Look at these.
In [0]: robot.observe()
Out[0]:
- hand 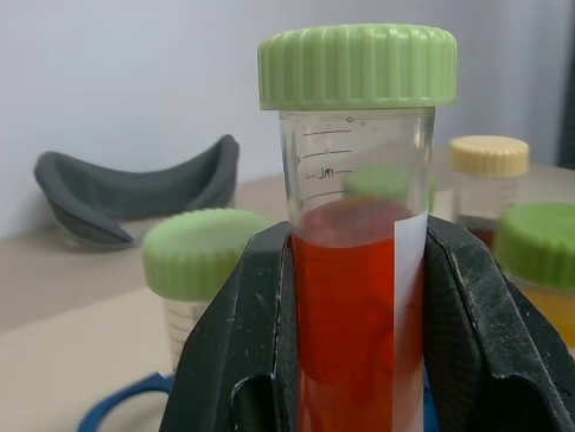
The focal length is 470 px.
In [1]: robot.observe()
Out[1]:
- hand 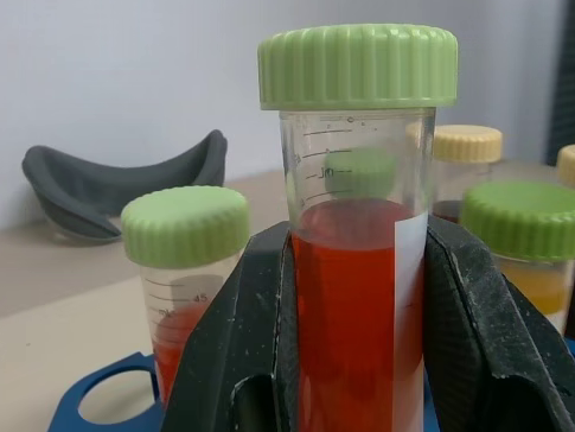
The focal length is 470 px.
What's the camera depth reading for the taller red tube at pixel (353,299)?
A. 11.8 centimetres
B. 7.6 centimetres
B
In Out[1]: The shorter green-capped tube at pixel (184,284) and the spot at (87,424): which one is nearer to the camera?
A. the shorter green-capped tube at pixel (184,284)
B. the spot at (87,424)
A
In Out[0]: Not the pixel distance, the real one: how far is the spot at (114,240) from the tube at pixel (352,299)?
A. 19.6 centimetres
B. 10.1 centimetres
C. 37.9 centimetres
C
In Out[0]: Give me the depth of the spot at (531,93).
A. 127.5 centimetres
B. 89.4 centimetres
B
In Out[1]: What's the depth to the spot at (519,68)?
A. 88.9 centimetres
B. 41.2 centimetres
A
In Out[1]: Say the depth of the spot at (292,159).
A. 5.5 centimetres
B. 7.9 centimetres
B
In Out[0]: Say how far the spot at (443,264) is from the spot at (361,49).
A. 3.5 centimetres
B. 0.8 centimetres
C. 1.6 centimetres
A
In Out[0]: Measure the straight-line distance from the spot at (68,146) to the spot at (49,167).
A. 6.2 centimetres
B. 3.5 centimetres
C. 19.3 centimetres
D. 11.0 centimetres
A
